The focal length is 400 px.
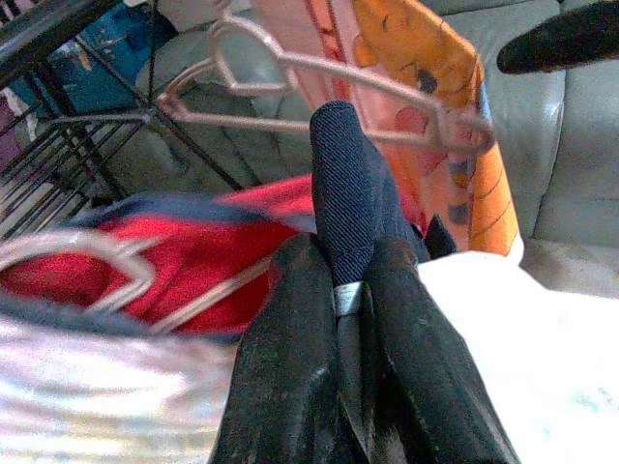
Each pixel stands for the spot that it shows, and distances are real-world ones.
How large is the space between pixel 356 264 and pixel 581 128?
2.209 feet

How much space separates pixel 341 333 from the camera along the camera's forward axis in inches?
3.04

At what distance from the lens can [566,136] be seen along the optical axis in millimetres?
611

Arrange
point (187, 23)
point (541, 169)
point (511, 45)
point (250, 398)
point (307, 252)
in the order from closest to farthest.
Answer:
point (250, 398) → point (307, 252) → point (511, 45) → point (541, 169) → point (187, 23)

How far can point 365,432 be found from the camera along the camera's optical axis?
68mm

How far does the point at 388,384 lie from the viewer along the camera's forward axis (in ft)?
0.20

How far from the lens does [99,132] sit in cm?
90.1

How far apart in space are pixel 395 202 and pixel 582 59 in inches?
7.03

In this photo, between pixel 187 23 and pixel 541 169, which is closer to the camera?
pixel 541 169

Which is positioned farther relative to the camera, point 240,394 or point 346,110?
point 346,110

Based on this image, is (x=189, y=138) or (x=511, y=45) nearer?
(x=511, y=45)

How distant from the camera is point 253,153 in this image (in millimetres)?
913

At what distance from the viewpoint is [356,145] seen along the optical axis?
9.0 cm

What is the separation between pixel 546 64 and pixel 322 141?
20.0 cm

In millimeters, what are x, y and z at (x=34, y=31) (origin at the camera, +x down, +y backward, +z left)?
(-98, -192, 136)

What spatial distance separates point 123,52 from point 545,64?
0.93 metres

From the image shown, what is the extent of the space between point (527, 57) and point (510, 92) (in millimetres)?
501

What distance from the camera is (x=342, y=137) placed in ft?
0.30

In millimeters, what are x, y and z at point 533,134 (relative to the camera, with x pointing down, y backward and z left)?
(-154, -626, -349)

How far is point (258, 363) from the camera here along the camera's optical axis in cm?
6.0

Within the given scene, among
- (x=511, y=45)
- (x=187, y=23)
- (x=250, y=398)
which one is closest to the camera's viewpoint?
(x=250, y=398)

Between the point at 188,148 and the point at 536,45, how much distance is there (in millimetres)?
754

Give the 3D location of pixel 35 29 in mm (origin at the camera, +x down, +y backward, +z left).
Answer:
(-99, -192, 136)
